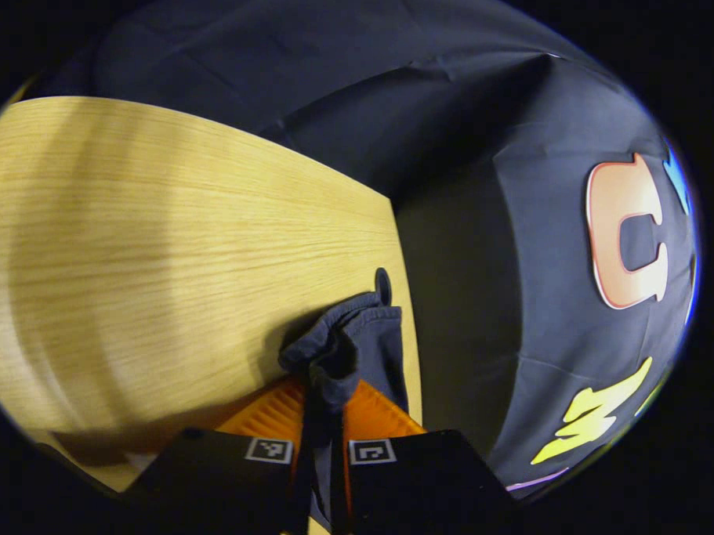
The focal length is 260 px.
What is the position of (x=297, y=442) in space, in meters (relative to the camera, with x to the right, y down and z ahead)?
(-0.018, 0.067, 0.063)

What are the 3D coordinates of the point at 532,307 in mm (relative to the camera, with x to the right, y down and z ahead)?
(268, 66, 309)

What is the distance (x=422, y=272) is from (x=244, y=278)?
335 mm

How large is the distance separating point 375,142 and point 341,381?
1.393 feet

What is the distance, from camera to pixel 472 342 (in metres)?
0.37

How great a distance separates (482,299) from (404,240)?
0.17 meters

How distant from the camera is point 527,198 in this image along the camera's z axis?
0.953ft

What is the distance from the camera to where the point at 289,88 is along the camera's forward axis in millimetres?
323

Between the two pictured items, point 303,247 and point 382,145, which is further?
point 382,145

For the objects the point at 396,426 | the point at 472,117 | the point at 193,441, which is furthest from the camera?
the point at 472,117

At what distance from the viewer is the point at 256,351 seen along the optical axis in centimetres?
11.5

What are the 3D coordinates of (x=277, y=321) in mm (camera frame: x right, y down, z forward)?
(-45, 35, 133)

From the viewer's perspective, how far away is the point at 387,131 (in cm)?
37.6

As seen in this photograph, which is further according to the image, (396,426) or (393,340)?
(393,340)

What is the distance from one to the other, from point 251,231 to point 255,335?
6.3 cm

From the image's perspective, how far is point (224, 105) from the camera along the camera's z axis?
32.3 cm

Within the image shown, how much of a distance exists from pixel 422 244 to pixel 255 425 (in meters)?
0.38

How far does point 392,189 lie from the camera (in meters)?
0.40

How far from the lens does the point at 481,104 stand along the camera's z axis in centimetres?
29.1

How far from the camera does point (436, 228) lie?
38.0 cm

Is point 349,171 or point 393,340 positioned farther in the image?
point 349,171

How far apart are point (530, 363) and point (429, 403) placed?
22.6cm

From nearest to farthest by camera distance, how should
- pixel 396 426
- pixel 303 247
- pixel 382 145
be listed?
pixel 396 426 → pixel 303 247 → pixel 382 145
